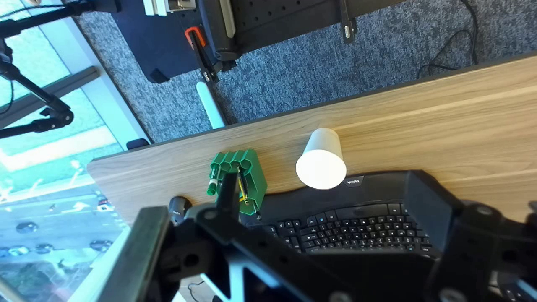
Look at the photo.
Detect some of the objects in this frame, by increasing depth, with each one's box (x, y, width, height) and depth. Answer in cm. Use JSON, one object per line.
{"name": "white paper cup", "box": [296, 128, 51, 62], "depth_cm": 55.3}
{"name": "green marker", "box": [207, 165, 13, 31], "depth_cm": 65.8}
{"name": "green pen holder", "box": [208, 149, 59, 66], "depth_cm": 66.7}
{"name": "black keyboard", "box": [241, 172, 199, 85], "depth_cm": 68.1}
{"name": "black computer mouse", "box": [169, 196, 23, 29], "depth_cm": 82.8}

